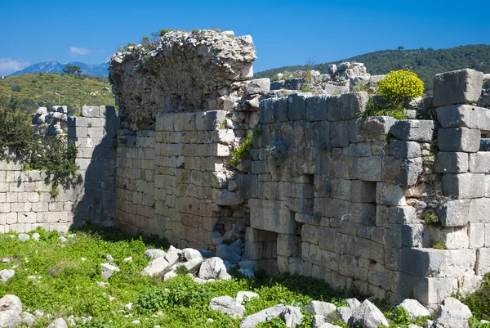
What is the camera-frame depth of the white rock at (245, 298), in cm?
976.6
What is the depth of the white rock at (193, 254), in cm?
1207.0
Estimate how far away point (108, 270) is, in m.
11.820
